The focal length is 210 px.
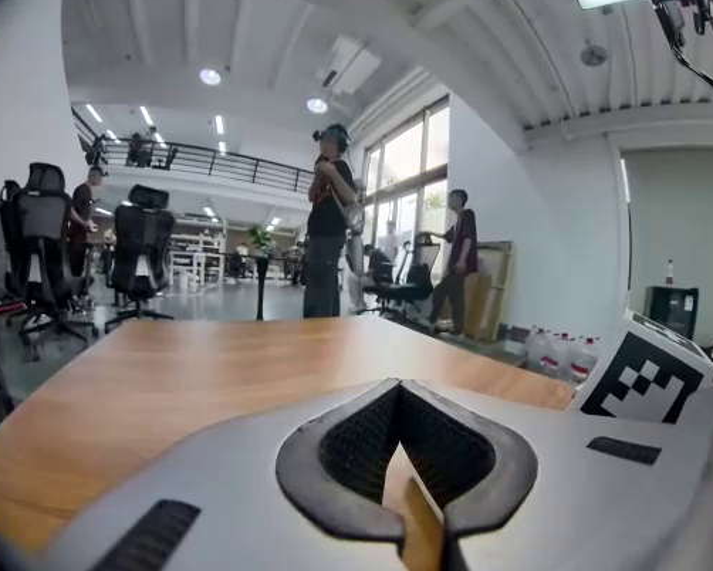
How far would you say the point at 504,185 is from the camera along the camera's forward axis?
7.137ft

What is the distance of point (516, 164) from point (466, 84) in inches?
53.47

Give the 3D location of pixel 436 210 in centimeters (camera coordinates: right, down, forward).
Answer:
(143.7, -137.0, 358.4)

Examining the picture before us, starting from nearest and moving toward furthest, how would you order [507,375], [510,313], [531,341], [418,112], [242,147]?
[507,375]
[531,341]
[510,313]
[418,112]
[242,147]

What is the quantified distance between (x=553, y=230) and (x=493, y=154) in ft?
4.568

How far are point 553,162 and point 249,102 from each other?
7077 millimetres

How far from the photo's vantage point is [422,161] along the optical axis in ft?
12.584

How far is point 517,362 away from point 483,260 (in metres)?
1.298

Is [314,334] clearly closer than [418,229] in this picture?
Yes

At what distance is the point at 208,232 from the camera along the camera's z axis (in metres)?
5.814

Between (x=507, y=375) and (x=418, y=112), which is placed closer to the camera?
(x=507, y=375)

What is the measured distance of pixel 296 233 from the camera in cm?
696.4

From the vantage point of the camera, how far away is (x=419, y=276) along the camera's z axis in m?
2.358

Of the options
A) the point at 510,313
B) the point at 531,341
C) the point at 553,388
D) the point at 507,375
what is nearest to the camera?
the point at 553,388

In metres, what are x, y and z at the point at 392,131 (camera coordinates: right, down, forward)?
(0.812, -3.972, 4.715)

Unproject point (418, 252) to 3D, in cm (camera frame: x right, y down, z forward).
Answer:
(76.1, -41.6, 256.0)

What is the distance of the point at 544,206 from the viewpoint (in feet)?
5.795

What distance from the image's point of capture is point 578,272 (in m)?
1.483

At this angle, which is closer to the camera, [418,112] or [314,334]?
[314,334]

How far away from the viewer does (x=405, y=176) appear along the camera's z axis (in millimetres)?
4355

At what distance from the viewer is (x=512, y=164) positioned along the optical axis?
6.760 ft

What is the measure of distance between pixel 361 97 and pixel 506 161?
431.9cm

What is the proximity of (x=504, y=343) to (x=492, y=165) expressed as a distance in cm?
237.7
